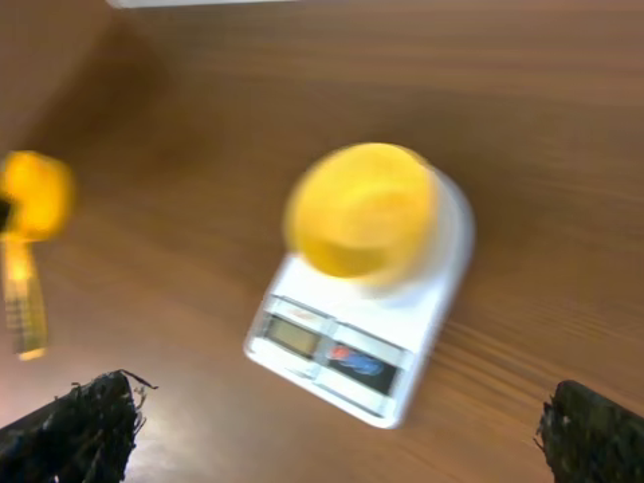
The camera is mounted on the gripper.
Input: how much to nudge the hand left or right for the round pale-yellow plastic bowl seen at (x=358, y=222)
Roughly is fine. Tell me briefly.
Output: From here, 1 cm to the right.
Input: Is the white scale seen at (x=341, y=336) positioned less than 15 cm from the arm's fingertips? Answer yes or no.
Output: No
Input: Distance from the jaw tips to the round pale-yellow plastic bowl seen at (x=358, y=222) along the approach axis? Roughly is fine. Tell me briefly.
Output: 29 cm along the approach axis.
